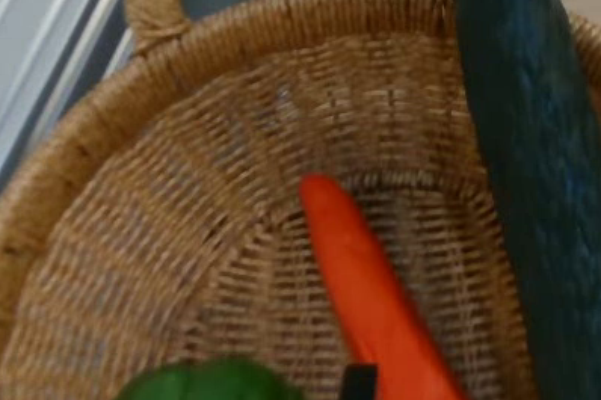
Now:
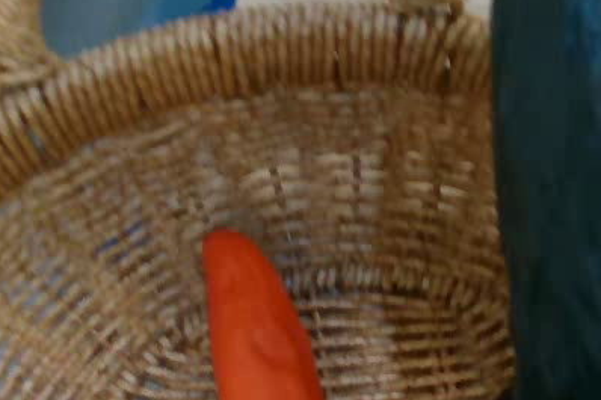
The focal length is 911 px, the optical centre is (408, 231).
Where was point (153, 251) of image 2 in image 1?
[250, 162]
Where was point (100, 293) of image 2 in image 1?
[213, 192]
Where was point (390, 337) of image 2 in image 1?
[415, 219]
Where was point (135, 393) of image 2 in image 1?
[237, 261]
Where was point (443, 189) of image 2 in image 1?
[452, 112]
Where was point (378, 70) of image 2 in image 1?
[396, 21]
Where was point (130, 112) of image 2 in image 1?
[235, 57]
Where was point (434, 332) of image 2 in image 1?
[446, 215]
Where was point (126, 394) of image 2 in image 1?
[231, 262]
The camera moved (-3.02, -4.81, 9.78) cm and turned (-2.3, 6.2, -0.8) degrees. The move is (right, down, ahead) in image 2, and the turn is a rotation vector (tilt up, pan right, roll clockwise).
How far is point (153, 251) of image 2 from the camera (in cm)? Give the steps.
Same point in image 1: (250, 162)
Lens distortion: small
With the camera's turn undone = (250, 162) rotated by (2.3, -6.2, 0.8) degrees = (147, 120)
Disparity in y = 120 − 251 = -131 px
Pixels from centre = 120 − 231 = -111 px
Depth = (focal length × move down − pixels from centre × move ahead) ÷ disparity = (911 × (-4.81) − (-111) × 9.78) ÷ (-131) = (-4381.91 − (-1085.58)) ÷ (-131) = -3296.33 ÷ (-131) = 25.2 cm
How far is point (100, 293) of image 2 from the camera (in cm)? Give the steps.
Same point in image 1: (213, 192)
Lens distortion: small
With the camera's turn undone = (213, 192) rotated by (2.3, -6.2, 0.8) degrees = (107, 150)
Disparity in y = 150 − 293 = -143 px
Pixels from centre = 150 − 231 = -81 px
Depth = (focal length × move down − pixels from centre × move ahead) ÷ disparity = (911 × (-4.81) − (-81) × 9.78) ÷ (-143) = (-4381.91 − (-792.18)) ÷ (-143) = -3589.73 ÷ (-143) = 25.1 cm
